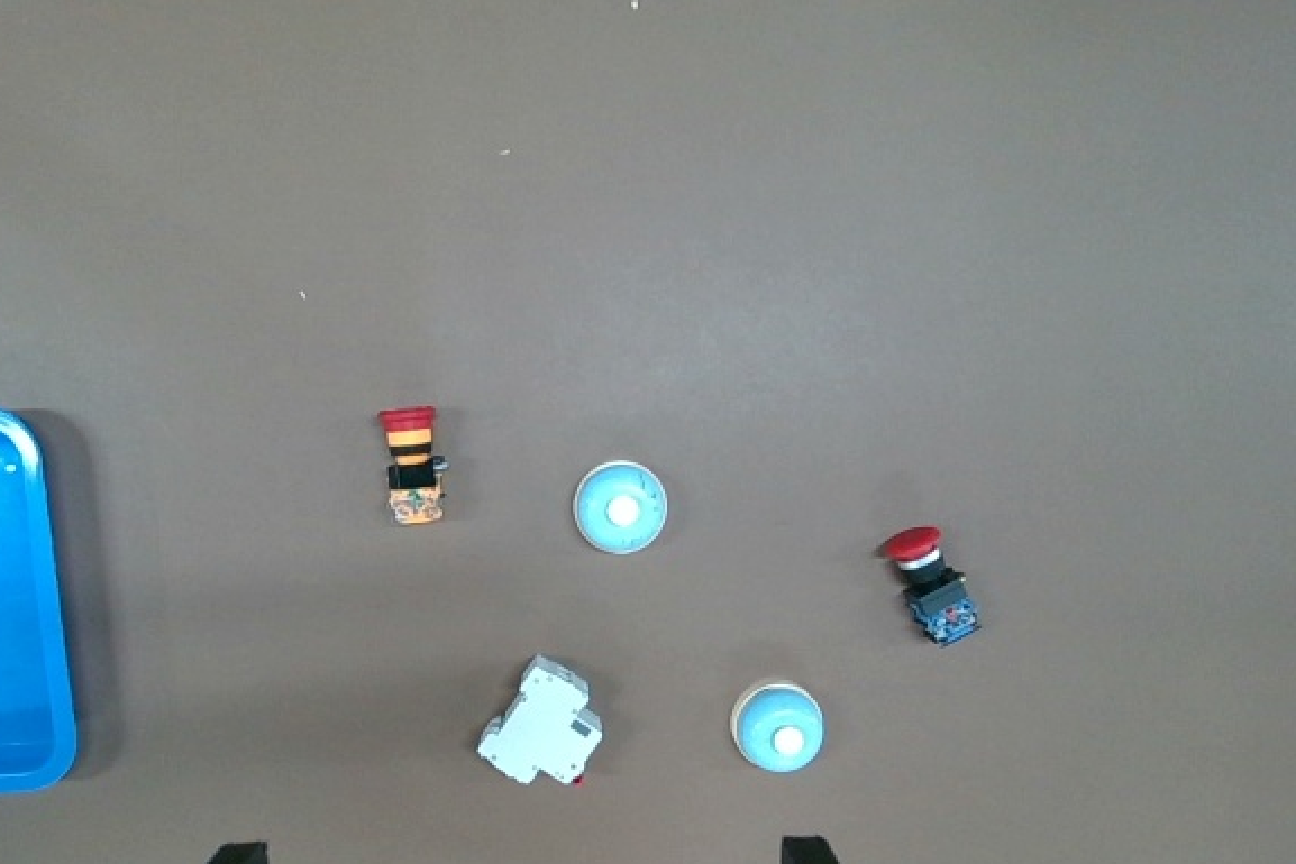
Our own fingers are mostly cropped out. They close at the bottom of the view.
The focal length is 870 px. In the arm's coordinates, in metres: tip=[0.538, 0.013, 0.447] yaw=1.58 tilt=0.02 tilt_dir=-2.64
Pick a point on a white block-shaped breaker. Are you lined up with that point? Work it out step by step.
White block-shaped breaker: at (549, 732)
Going straight down, the gripper lands at: (565, 559)
Error right in the picture ≈ -0.012 m
Error up in the picture ≈ -0.115 m
Picture right, in the arm's axes = (cos(yaw), sin(yaw)) = (cos(1.58), sin(1.58)) = (-0.009, 1.000)
Picture up, in the arm's axes = (-sin(yaw), cos(yaw)) = (-1.000, -0.009)
Move = error right * picture right + error up * picture up = -0.012 * (-0.009, 1.000) + (-0.115) * (-1.000, -0.009) = (0.115, -0.011) m
Target = tip + move = (0.538, 0.013) + (0.115, -0.011) = (0.653, 0.002) m
Length of the move = sqrt(0.115^2 + (-0.011)^2) = 0.116 m
Lined up (within 0.02 m)? 0.116 >= 0.02, so no
